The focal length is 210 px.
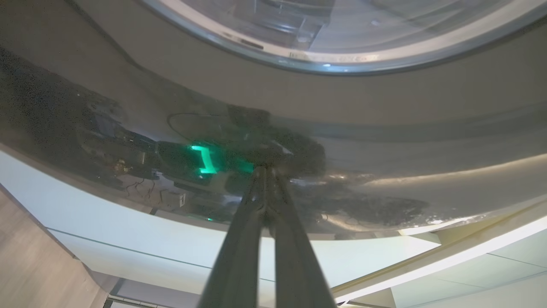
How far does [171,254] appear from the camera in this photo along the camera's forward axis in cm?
54.3

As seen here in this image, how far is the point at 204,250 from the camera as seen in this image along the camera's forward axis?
1.613ft

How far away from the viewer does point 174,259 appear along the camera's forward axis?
0.569 meters

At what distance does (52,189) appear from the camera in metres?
0.389
